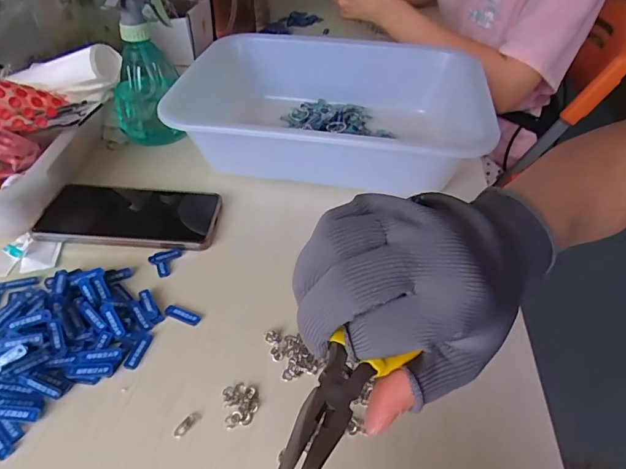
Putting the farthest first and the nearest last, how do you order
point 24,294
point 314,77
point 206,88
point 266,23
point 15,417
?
point 266,23, point 314,77, point 206,88, point 24,294, point 15,417

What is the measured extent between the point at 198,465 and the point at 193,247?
0.19m

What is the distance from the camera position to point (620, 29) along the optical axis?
86.7cm

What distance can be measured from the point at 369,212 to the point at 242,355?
0.18m

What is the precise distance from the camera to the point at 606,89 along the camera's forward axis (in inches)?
29.70

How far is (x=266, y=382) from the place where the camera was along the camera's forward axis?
11.84 inches

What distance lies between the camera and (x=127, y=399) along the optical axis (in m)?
0.29

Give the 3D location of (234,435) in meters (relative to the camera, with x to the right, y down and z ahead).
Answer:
(-0.050, 0.128, 0.277)

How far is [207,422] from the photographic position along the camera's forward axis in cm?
28.2

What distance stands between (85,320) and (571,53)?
762 millimetres

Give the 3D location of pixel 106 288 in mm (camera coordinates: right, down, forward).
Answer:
(-166, 44, 349)

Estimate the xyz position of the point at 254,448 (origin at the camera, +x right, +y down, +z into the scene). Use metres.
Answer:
(-0.037, 0.134, 0.271)

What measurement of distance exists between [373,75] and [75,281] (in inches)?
18.03

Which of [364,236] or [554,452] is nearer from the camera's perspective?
[364,236]

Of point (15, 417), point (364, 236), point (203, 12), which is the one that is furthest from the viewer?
point (203, 12)

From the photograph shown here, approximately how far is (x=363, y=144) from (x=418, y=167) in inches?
2.36

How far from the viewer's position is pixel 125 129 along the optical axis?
536 mm

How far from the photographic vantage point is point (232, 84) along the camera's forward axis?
1.869ft

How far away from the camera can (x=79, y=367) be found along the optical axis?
302 mm

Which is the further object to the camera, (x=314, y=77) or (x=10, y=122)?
(x=314, y=77)

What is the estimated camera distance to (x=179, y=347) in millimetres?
326

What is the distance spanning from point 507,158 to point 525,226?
2.379 feet

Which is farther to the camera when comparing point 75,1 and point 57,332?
point 75,1
